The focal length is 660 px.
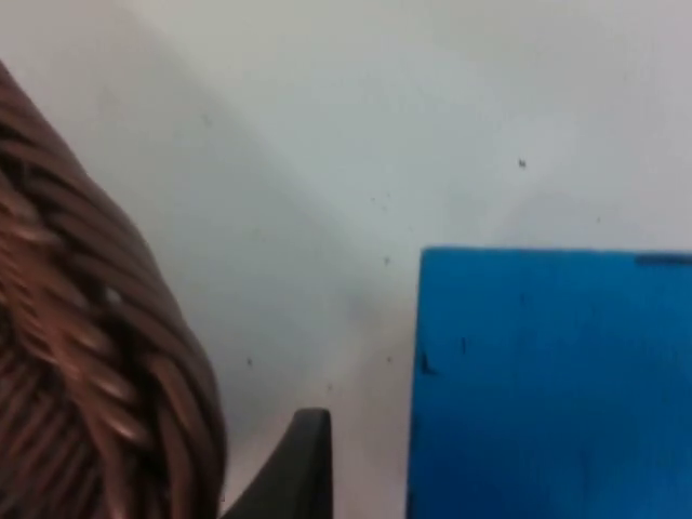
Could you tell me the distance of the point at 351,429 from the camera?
0.490ft

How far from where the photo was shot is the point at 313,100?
0.602 ft

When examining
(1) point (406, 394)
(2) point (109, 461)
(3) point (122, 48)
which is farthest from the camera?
(3) point (122, 48)

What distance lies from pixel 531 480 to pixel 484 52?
12.3cm

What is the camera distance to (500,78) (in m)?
0.176

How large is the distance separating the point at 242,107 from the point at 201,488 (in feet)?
0.410

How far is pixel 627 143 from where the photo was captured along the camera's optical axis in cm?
16.3

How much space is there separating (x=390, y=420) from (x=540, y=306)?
0.057 m

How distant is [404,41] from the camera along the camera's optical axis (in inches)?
7.30

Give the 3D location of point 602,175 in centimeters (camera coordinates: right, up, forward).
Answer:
(6.1, 2.3, 16.1)

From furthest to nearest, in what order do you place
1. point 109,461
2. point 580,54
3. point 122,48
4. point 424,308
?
point 122,48, point 580,54, point 424,308, point 109,461

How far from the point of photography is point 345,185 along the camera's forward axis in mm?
172

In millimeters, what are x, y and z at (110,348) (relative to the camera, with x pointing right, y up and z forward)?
(-32, -10, 91)

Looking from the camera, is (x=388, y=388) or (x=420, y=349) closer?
(x=420, y=349)

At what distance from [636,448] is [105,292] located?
0.257 feet

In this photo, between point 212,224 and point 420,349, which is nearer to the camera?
point 420,349

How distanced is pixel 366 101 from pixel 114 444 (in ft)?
0.398

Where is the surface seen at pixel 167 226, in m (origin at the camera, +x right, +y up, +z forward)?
(-0.049, 0.012, 0.177)

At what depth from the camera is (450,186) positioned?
0.167 m

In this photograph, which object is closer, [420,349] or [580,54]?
[420,349]

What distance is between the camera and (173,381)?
8.9cm

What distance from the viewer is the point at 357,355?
15.5 cm
